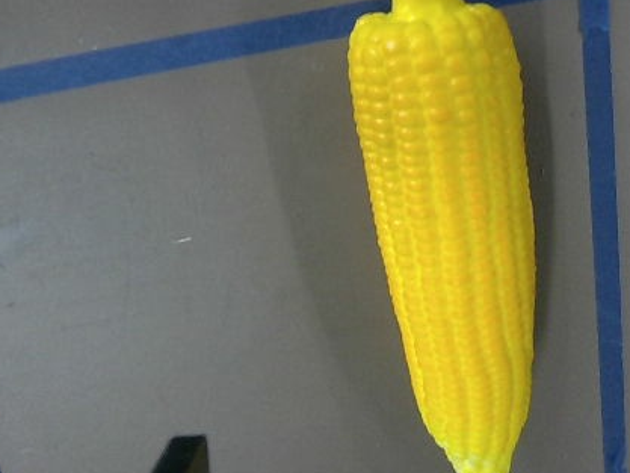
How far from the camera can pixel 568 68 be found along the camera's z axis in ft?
0.748

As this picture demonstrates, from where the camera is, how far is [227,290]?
0.824 feet

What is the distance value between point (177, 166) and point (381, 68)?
0.080 m

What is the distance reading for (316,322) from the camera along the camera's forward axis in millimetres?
258

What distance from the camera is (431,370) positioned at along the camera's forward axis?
0.227 m

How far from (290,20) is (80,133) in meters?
0.076

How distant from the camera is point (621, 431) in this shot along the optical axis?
0.288m

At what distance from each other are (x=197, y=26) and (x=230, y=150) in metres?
0.041

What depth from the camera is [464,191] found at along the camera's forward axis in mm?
196

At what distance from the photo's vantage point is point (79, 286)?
0.809 ft

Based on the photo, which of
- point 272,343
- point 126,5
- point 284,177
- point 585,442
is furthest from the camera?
point 585,442

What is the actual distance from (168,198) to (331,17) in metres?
0.080

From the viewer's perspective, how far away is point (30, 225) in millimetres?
237

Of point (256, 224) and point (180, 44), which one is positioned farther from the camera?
point (256, 224)

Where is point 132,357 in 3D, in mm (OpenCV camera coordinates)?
(-65, 43, 258)

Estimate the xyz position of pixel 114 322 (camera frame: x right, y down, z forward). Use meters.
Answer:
(-0.070, 0.030, 0.253)

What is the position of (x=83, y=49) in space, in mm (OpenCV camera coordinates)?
(-70, -57, 217)

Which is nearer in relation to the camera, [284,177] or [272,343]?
[284,177]

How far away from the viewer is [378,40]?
0.617 ft

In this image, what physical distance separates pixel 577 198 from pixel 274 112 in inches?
4.43

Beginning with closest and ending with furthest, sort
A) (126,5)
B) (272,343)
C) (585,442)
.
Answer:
(126,5), (272,343), (585,442)

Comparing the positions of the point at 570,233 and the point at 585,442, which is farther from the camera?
the point at 585,442

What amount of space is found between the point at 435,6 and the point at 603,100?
0.082 metres
